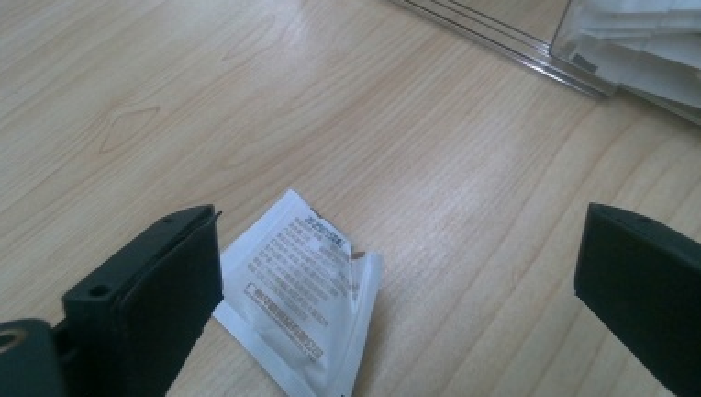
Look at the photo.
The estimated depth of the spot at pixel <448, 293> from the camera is 5 in.
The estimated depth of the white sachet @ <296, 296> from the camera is 5 in.
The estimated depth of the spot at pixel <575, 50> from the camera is 6 in.
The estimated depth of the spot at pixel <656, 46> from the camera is 5 in.
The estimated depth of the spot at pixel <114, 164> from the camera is 7 in.
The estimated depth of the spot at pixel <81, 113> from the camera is 7 in.
